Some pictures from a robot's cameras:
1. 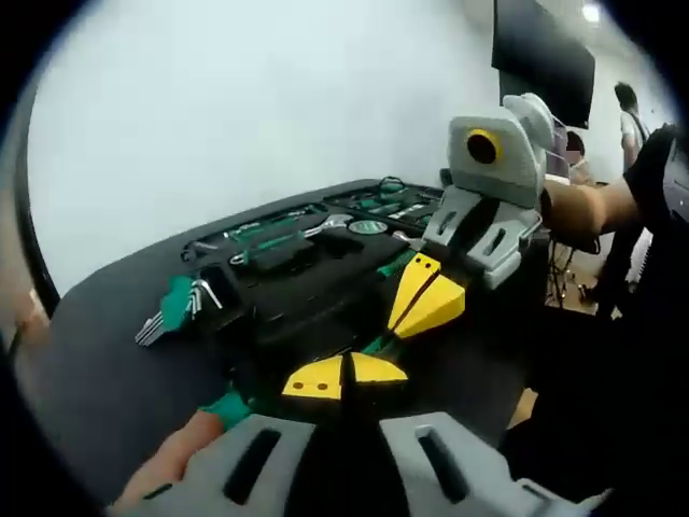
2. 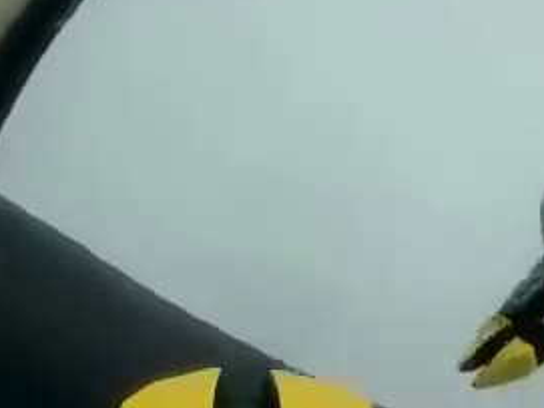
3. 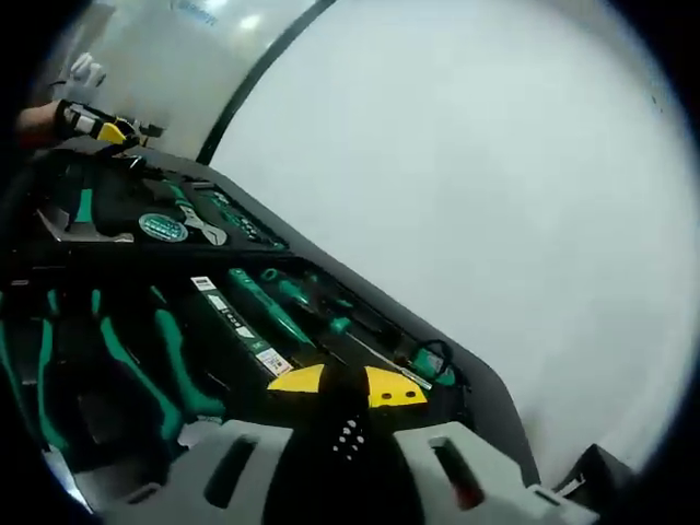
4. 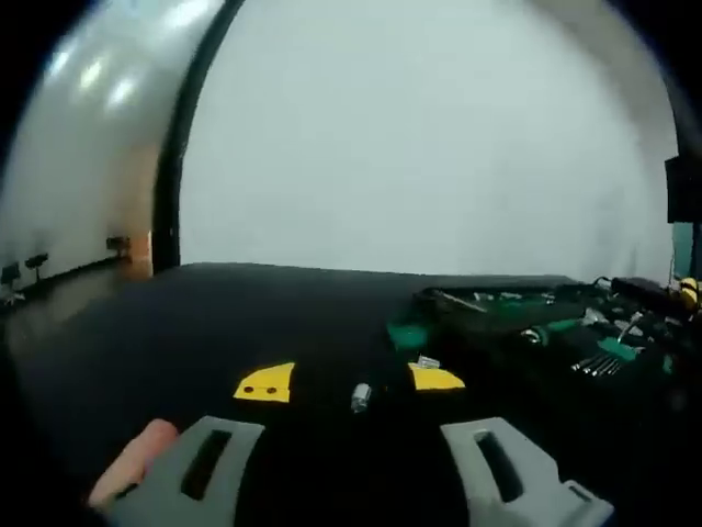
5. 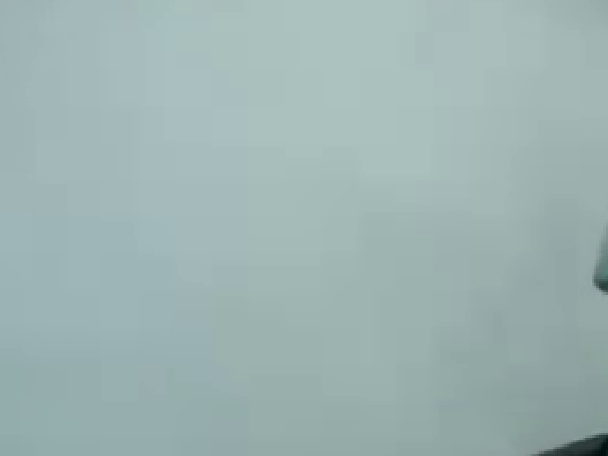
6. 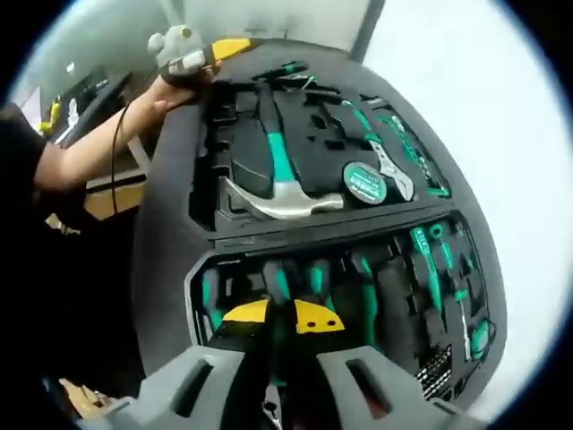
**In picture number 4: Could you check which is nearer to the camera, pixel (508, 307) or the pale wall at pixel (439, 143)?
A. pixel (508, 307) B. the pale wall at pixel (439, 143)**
A

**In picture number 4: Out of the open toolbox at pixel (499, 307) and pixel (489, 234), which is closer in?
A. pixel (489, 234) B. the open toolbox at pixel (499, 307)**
B

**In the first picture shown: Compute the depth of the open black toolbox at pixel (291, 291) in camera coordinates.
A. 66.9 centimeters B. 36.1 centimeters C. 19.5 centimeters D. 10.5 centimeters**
C

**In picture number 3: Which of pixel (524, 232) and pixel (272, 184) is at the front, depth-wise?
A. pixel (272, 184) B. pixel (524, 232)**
B

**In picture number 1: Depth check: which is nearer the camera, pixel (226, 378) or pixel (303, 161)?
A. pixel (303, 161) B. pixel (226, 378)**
B

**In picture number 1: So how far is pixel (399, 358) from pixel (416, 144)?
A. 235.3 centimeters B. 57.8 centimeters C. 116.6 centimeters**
C

